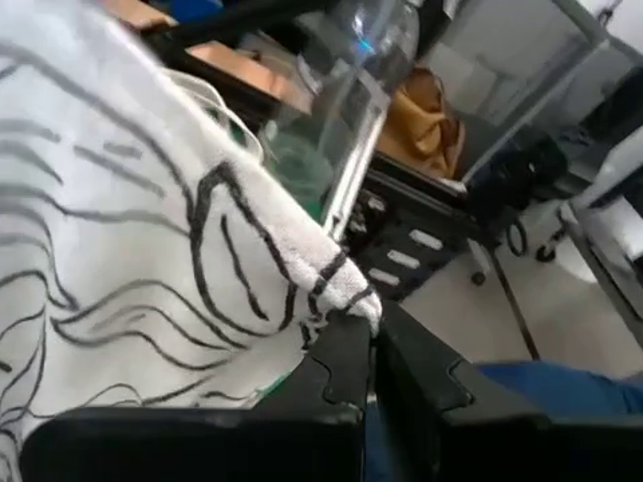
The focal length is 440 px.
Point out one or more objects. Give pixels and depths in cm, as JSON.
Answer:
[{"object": "white print garment", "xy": [339, 289], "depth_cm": 10.0}]

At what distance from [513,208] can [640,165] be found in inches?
87.41

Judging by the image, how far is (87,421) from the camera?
3.5cm

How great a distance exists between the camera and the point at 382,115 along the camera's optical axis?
0.420 meters

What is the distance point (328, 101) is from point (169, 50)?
6.02 inches

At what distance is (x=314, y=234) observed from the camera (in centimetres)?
10.7

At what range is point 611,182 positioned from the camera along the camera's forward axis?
7.642 ft

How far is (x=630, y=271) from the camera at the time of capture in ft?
7.052

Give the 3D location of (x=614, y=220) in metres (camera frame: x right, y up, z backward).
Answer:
(1.585, 0.112, -2.353)

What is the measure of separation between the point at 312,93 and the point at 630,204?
2.515 m

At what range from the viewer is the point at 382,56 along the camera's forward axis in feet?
1.126

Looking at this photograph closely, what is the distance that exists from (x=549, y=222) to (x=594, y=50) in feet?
5.425

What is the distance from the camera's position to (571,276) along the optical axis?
269.4 centimetres

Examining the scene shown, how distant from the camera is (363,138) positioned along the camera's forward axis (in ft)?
1.382

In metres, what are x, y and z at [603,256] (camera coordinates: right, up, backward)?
(1.357, -0.075, -2.089)

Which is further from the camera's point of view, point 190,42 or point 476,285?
point 476,285

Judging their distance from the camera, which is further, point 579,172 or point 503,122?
point 503,122

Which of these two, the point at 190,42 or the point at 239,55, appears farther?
the point at 239,55
